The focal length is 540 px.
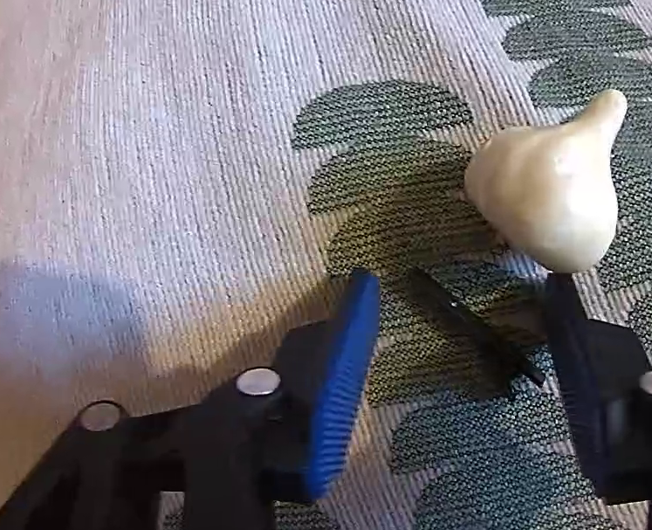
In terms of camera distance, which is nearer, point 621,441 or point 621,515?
point 621,441

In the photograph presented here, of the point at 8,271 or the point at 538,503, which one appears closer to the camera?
the point at 538,503

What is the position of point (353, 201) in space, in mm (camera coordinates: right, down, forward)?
(7, -16, 132)

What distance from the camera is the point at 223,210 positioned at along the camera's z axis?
0.452 ft

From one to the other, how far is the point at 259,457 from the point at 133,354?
69mm

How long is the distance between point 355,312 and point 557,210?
0.146ft

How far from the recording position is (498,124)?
0.128 metres

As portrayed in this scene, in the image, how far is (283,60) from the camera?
14.2cm

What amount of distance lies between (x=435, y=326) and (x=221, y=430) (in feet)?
0.203

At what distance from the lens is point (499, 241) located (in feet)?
0.408

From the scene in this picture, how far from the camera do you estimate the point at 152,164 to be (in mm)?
143

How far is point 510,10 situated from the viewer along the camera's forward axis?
13.5 cm

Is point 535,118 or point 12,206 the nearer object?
point 535,118

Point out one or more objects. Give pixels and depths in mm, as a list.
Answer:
- thin black pin (475, 328): 123 mm

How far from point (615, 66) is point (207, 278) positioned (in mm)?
124

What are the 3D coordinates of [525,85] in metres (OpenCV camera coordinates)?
(0.052, -0.047, 0.129)

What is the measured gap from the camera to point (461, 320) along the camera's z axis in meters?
0.123

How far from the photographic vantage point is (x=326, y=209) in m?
0.133
